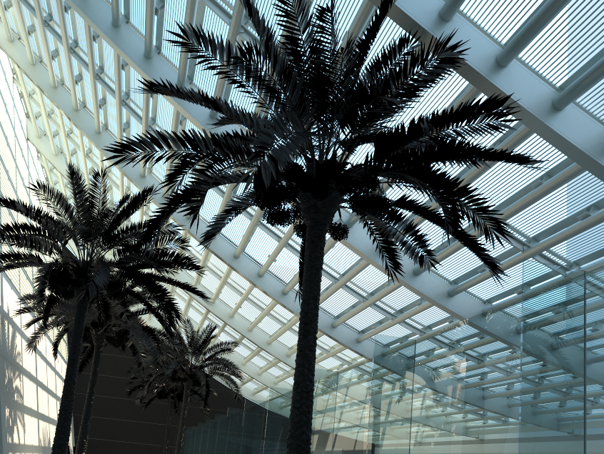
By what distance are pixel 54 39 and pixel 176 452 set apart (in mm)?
15346

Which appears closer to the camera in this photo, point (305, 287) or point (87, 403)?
point (305, 287)

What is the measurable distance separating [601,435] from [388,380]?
3.09 metres

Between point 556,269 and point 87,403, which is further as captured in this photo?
point 87,403

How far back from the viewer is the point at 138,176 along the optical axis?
1994cm

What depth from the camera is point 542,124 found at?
347 inches

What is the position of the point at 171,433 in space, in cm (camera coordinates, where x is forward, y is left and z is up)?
(3484, 765, -1198)

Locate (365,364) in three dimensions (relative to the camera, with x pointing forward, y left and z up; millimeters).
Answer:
(8640, -908, -1922)

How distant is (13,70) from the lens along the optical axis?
23.4m

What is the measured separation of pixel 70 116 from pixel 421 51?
1564 centimetres

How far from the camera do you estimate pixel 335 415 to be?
372 inches

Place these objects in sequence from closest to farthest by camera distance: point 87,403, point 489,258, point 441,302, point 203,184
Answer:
point 203,184 < point 489,258 < point 441,302 < point 87,403

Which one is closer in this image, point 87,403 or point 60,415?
point 60,415

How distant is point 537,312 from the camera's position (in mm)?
4436

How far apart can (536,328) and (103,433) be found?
112ft

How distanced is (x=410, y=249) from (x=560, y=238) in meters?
3.02

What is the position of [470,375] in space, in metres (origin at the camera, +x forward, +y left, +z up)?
(5.85, -1.62, -1.41)

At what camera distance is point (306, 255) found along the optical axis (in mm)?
7874

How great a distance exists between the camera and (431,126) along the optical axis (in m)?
7.42

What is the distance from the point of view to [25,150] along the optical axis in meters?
24.7

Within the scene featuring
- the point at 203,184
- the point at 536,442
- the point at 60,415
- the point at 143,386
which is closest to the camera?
the point at 536,442

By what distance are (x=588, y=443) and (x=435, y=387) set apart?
94.8 inches

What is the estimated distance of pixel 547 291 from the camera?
178 inches
